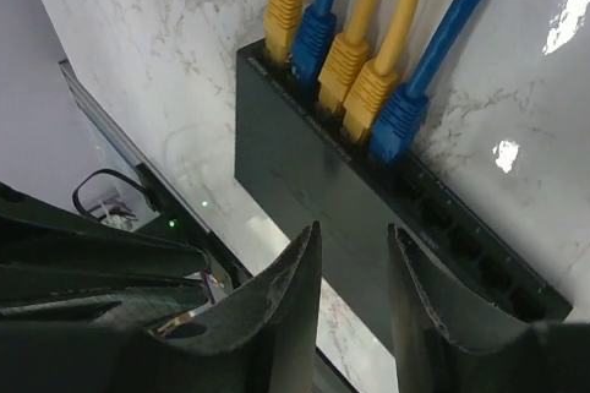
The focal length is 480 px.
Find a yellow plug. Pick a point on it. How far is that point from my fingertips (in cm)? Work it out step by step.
Where the fingertips would meet: at (352, 238), depth ≈ 14.9 cm
Yellow plug: at (373, 87), depth ≈ 15.8 cm
Forward = object depth − fingertip depth = 15.8 − 14.9 = 0.9 cm
Right of the fingertips ≈ 0.7 cm
Down from the fingertips ≈ -4.8 cm
Total distance = √(forward² + right² + down²) = √(0.9² + 0.7² + (-4.8)²) = 4.9 cm
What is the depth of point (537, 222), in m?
0.156
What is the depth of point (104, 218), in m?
0.832
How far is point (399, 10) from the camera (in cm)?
13.6
